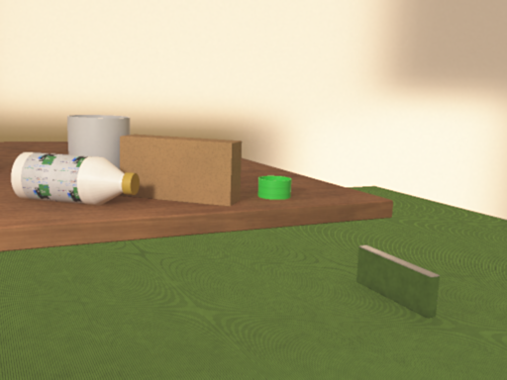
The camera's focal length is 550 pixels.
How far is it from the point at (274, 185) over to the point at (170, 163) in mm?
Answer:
165
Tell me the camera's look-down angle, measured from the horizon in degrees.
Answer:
10
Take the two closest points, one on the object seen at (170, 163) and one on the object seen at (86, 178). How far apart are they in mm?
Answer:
36
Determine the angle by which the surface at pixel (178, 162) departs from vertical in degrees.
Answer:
0
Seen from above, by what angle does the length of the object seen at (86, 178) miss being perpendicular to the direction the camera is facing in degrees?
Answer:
13
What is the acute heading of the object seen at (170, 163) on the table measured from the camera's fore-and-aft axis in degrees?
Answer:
74
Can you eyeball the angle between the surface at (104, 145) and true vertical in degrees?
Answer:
2
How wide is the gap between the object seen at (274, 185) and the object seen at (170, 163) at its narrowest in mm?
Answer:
46
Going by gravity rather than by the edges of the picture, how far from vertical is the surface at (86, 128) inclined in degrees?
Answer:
1
